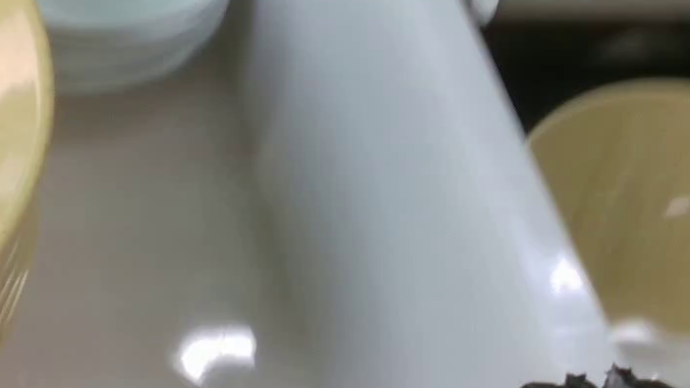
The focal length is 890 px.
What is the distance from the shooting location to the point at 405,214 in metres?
0.292

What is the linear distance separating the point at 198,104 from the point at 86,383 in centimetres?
14.6

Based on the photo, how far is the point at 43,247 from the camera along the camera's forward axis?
1.162ft

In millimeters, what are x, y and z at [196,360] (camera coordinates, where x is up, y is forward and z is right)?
(-67, 353, -60)

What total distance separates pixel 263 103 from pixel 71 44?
8.2 centimetres

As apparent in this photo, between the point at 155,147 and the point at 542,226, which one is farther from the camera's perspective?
the point at 155,147

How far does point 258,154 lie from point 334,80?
68 mm

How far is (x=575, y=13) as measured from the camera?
1.369ft

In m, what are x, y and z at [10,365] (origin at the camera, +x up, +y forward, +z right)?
(-0.065, 0.324, -0.126)

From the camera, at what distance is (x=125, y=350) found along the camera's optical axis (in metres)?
0.345

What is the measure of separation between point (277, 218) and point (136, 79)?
0.082m

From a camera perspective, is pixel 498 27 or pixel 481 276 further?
pixel 498 27

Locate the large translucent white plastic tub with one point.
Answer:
[396,185]

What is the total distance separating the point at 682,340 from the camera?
0.413 metres

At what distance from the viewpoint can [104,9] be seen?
35.5 cm

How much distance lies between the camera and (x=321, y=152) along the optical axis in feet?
1.094

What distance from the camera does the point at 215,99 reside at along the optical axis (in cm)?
41.3
